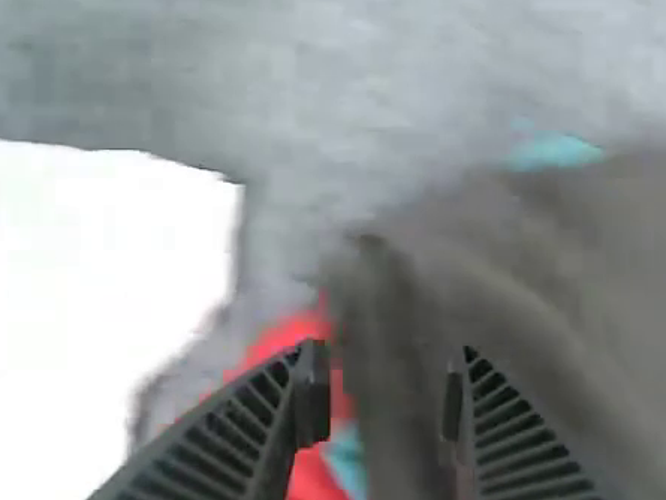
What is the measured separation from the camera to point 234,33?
10.79 inches

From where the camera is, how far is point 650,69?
0.997ft

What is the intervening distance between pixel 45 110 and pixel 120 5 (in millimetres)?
51

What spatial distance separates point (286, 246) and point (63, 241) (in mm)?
78

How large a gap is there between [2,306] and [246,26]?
139 mm

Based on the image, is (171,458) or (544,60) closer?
(171,458)

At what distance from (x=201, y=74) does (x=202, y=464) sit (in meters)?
0.201

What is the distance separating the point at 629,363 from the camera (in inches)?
7.92

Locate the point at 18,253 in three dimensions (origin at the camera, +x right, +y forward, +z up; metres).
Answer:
(-0.109, 0.245, -0.001)

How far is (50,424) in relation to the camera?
0.235m

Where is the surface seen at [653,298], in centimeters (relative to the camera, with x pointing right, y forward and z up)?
(10.3, 21.1, -1.6)

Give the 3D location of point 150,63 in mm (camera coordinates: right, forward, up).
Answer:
(-70, 266, 72)

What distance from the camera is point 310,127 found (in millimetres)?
270

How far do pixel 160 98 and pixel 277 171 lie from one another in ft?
0.170

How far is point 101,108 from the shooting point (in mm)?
260

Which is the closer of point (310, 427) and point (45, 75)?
point (310, 427)

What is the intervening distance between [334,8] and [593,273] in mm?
154

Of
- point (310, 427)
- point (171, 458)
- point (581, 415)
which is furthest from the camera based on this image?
point (581, 415)

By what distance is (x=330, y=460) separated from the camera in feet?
0.651

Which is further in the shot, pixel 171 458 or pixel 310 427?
pixel 310 427

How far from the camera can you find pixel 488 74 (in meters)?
0.289

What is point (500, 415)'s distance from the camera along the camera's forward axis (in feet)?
0.350

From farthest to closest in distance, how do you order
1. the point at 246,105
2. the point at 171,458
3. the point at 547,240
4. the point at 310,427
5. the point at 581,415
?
the point at 246,105, the point at 547,240, the point at 581,415, the point at 310,427, the point at 171,458
